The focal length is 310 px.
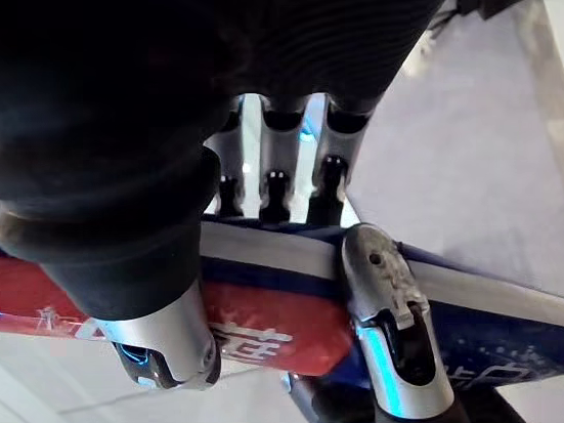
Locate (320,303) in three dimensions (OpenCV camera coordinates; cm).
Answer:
(1.3, 3.0, 10.1)

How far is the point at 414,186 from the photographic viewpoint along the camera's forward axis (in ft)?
1.882

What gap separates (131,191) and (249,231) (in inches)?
2.33

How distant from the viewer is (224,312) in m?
0.099

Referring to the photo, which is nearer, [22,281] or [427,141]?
[22,281]

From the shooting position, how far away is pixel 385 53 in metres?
0.071

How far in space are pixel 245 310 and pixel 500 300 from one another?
88 mm

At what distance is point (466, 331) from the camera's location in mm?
107

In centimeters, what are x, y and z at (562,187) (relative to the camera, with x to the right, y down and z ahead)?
(44.3, -3.7, 50.4)

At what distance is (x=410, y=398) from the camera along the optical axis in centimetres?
8.1

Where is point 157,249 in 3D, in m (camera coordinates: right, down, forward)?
(-0.026, 0.008, 0.062)

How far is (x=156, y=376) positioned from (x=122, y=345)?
1.2cm

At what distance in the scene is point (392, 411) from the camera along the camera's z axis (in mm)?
86

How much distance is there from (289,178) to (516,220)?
57.8cm

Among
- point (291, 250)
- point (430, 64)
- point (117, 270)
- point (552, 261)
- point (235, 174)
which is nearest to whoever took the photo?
point (117, 270)

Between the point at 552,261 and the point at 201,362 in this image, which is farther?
the point at 552,261

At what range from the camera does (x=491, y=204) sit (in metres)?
0.551

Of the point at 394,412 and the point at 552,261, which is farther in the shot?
the point at 552,261

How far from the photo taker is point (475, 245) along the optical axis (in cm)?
59.9

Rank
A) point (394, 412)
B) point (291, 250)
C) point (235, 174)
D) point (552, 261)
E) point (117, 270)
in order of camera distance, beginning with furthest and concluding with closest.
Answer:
point (552, 261) > point (235, 174) > point (291, 250) > point (394, 412) > point (117, 270)

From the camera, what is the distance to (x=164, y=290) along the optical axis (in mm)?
73

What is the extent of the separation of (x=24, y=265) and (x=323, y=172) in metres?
0.108

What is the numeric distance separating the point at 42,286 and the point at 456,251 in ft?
2.205
